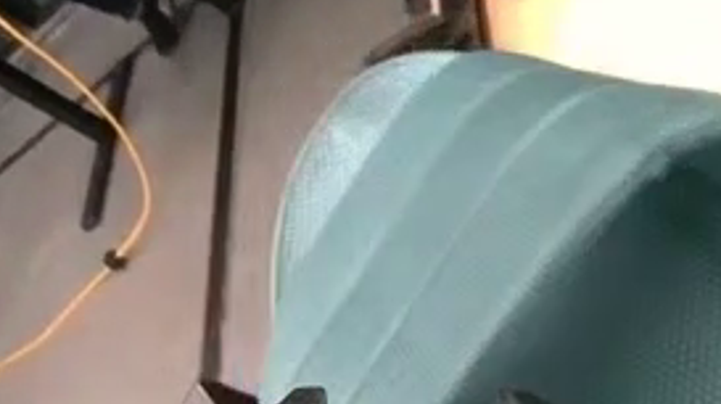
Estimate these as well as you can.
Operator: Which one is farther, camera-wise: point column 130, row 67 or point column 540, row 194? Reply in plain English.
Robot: Point column 130, row 67 is farther.
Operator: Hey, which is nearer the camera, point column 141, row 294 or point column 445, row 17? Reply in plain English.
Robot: Point column 445, row 17 is closest.
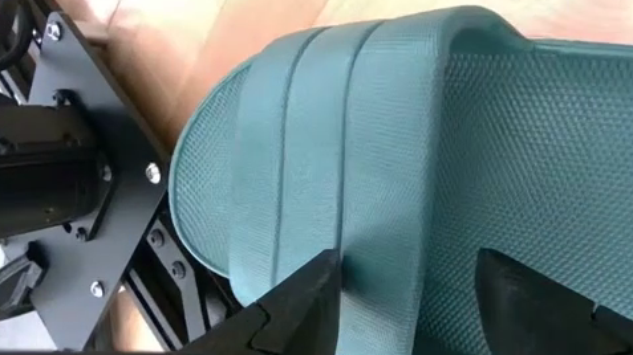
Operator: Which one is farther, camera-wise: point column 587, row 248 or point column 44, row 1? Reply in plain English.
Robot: Point column 44, row 1 is farther.
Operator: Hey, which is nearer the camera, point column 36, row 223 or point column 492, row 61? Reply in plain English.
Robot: Point column 492, row 61 is closest.
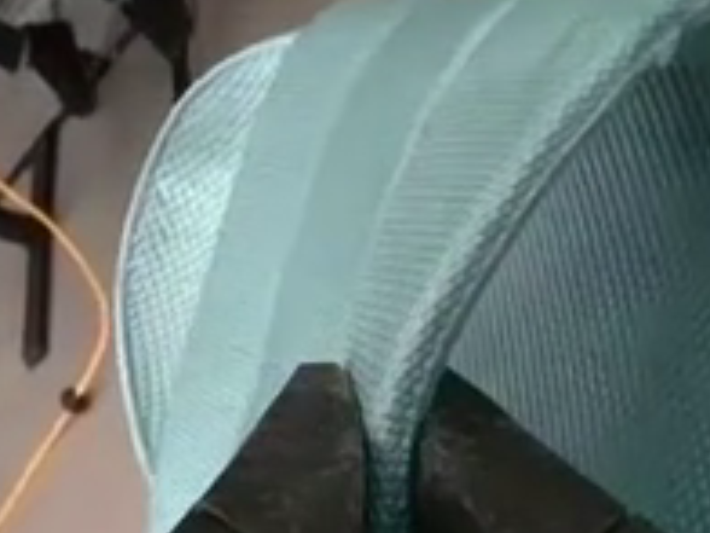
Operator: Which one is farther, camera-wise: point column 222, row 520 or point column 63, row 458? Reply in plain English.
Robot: Point column 63, row 458 is farther.
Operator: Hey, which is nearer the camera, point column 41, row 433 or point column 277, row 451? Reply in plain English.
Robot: Point column 277, row 451 is closest.
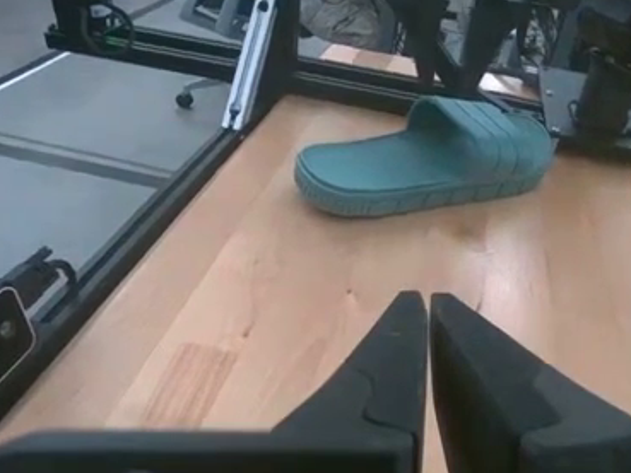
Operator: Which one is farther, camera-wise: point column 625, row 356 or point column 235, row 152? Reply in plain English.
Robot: Point column 235, row 152 is farther.
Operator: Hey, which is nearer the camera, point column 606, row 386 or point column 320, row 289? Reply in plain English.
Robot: Point column 606, row 386 is closest.
